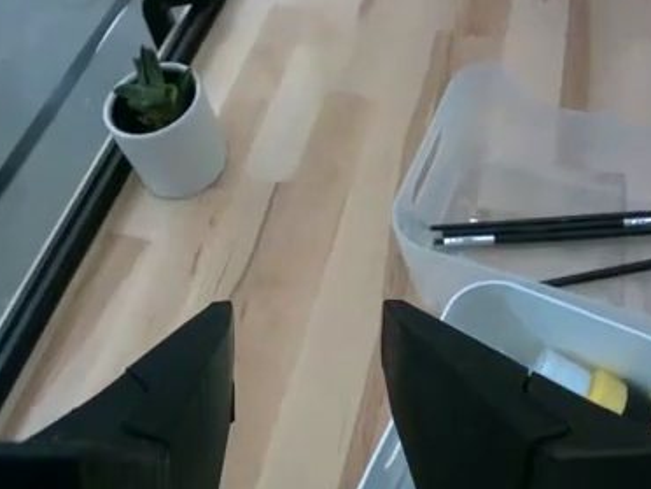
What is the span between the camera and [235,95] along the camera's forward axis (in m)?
0.484

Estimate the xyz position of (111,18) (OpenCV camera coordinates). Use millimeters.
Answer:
(-825, -870, 2068)

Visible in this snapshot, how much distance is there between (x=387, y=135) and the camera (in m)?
0.435

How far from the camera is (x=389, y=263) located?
1.238 feet

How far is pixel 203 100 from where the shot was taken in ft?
1.280

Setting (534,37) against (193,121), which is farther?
(534,37)

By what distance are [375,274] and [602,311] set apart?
0.144 m

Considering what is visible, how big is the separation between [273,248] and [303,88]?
15.6 cm

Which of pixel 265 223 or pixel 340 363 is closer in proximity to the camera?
pixel 340 363

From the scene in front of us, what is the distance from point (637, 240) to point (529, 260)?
6.3 centimetres

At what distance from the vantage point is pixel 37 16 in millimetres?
2152

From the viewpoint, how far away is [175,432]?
61 mm

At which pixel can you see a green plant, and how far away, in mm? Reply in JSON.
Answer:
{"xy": [163, 118], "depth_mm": 385}

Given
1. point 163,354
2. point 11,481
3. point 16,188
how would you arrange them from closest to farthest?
point 11,481 → point 163,354 → point 16,188

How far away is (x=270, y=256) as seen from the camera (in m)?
0.394

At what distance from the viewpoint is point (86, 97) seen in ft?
6.080

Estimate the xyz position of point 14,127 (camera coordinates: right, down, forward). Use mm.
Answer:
(-1073, -405, 1831)

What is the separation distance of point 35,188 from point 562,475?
73.39 inches
